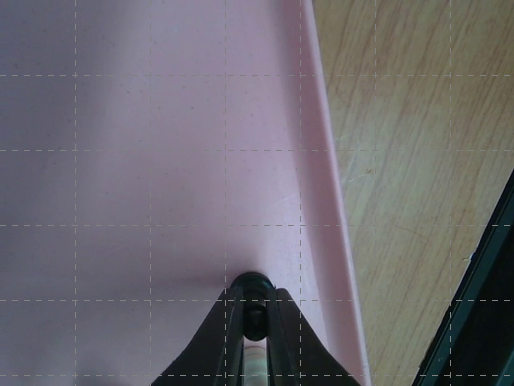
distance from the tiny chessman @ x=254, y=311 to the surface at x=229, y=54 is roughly 8 cm
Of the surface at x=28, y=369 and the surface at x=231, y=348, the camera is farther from the surface at x=28, y=369.
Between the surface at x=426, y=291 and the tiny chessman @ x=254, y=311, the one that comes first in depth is the tiny chessman @ x=254, y=311.
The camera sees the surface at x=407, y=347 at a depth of 13 cm.
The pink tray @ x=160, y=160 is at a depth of 10 cm.
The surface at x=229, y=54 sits 9 cm from the camera.
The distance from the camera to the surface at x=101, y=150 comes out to 9 cm.
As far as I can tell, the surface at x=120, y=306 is 10 cm from the camera.
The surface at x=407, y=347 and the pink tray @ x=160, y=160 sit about 12 cm from each other.
